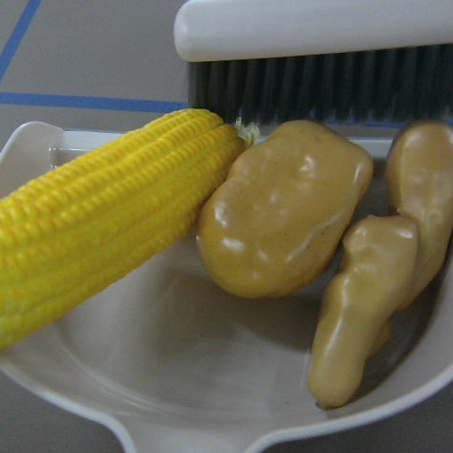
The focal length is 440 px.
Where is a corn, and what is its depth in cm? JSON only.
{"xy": [19, 263], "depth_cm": 14.0}
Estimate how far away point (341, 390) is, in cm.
16.8
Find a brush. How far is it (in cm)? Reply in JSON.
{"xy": [270, 60], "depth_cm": 19.7}
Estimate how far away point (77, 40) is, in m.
0.32
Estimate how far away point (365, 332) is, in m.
0.17
